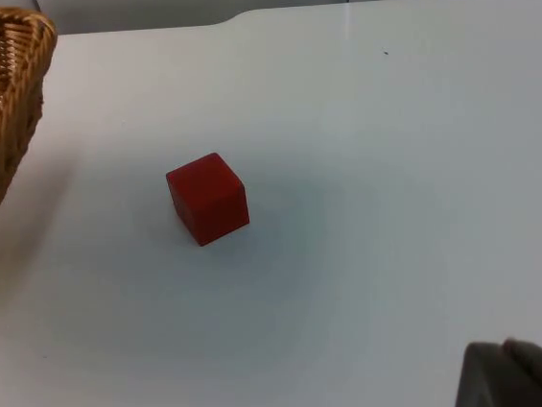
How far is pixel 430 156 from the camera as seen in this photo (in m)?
0.558

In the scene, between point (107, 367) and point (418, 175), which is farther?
point (418, 175)

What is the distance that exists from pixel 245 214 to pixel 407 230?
14.0 cm

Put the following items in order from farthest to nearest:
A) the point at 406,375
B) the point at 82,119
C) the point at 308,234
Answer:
the point at 82,119
the point at 308,234
the point at 406,375

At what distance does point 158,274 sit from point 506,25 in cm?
50.7

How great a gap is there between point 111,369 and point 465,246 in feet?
0.969

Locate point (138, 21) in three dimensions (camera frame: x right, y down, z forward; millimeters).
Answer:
(-180, -247, 813)

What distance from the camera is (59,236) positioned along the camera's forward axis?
1.716 feet

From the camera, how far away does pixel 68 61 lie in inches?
28.18

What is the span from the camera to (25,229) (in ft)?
1.744

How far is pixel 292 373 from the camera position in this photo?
41.5cm

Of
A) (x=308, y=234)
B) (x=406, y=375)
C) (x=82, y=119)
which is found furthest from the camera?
(x=82, y=119)

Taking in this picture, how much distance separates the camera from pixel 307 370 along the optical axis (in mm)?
416

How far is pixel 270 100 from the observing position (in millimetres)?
637

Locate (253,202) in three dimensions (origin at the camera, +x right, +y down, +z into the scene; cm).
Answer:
(-1.6, -0.1, 53.5)

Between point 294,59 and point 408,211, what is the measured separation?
262 millimetres

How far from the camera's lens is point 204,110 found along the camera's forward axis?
0.633 m

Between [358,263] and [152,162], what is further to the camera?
[152,162]

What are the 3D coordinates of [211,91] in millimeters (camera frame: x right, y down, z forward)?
(-66, -124, 655)

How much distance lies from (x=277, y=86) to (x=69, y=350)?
1.172 feet

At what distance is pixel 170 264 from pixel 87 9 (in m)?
0.464

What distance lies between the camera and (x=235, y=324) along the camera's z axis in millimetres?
446

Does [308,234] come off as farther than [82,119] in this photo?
No
